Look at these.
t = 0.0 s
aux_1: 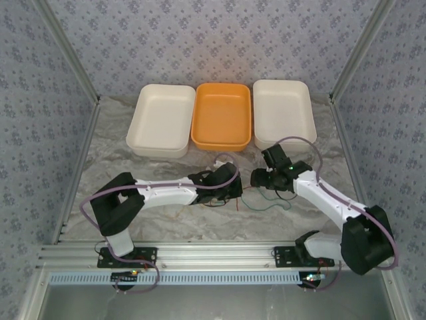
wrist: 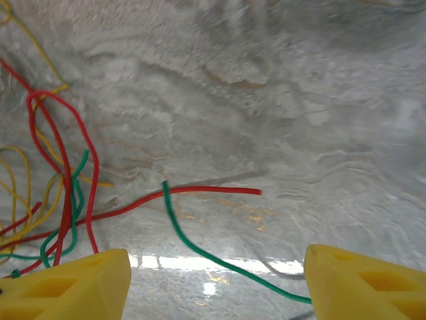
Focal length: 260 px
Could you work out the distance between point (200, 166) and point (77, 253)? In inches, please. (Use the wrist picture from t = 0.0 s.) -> 4.4
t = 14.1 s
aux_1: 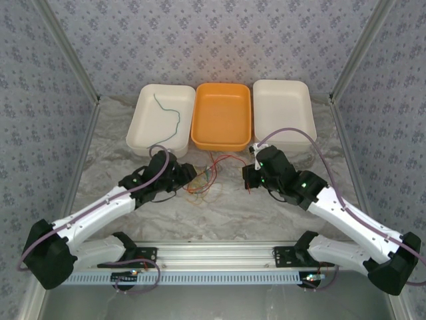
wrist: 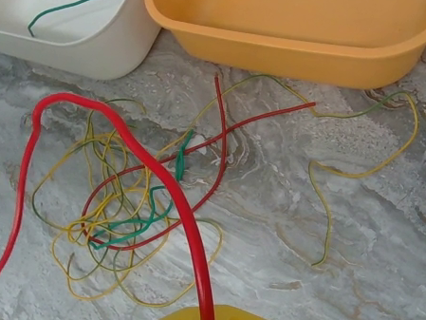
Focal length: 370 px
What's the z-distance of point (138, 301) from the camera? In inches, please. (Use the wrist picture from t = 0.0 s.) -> 7.1
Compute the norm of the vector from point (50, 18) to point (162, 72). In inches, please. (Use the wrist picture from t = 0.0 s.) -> 3.5
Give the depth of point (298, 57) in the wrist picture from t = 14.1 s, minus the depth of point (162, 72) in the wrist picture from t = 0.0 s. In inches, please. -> 4.8
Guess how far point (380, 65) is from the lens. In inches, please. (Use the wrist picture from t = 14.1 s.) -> 10.5
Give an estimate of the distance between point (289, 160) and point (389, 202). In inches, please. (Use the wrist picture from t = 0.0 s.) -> 2.3
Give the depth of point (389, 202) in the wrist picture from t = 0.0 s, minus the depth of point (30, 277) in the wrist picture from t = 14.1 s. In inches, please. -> -7.9
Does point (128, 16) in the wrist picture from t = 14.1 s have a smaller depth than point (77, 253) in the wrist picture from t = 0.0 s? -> No.
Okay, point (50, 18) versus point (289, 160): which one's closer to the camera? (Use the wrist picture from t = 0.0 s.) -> point (289, 160)
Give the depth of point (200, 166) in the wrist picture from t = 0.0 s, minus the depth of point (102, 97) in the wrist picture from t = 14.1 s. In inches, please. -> -9.5
